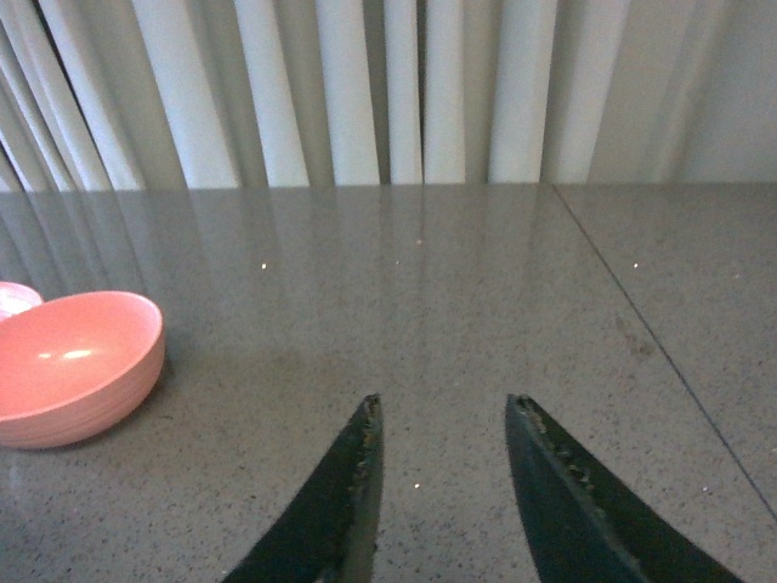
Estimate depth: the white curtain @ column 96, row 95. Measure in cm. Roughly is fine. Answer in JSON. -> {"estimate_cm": 64}
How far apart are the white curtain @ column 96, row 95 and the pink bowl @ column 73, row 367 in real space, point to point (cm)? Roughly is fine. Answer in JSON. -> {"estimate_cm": 45}
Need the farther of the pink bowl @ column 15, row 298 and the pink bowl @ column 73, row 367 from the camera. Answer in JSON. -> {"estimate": "pink bowl @ column 15, row 298"}
